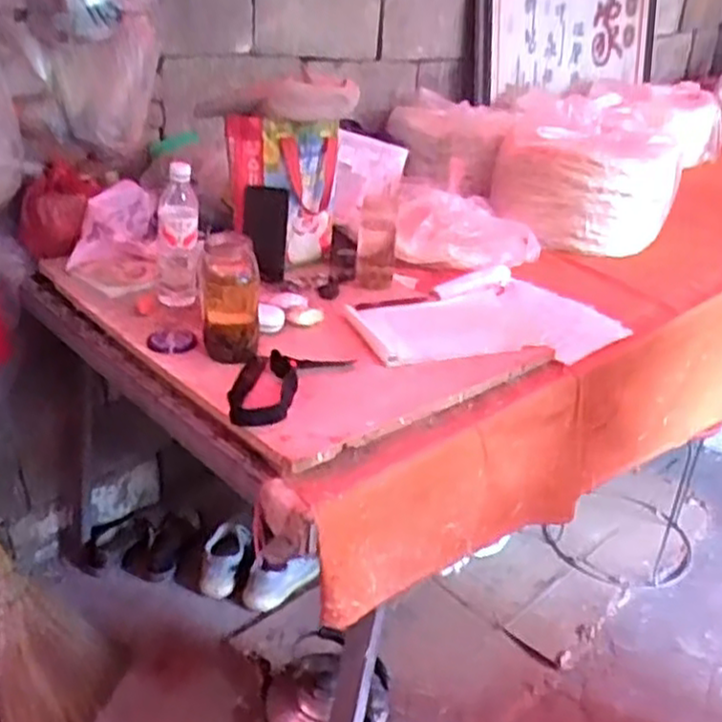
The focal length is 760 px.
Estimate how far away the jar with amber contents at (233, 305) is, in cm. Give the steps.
Opposite edges: (230, 231), (230, 363)
Real span ≈ 19.0 cm
Apparent span = 363 − 231 = 132 px
Depth = focal length × real span / apparent span = 760 × 19.0 / 132 = 109.4 cm
